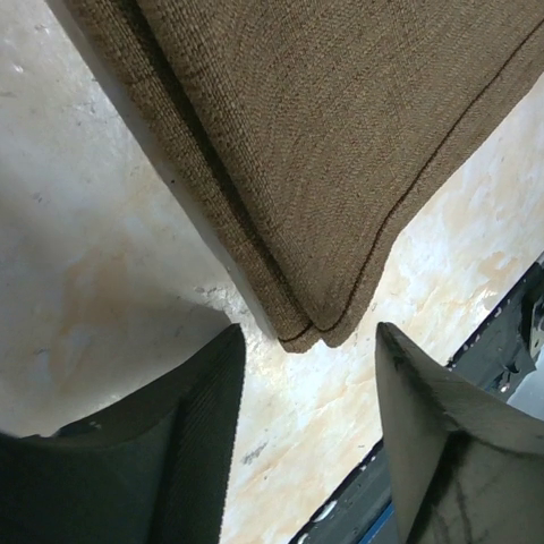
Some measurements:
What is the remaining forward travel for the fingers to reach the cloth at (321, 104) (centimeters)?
4.0cm.

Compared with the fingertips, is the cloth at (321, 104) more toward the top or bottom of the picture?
Top.

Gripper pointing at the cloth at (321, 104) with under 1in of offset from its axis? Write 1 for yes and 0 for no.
0

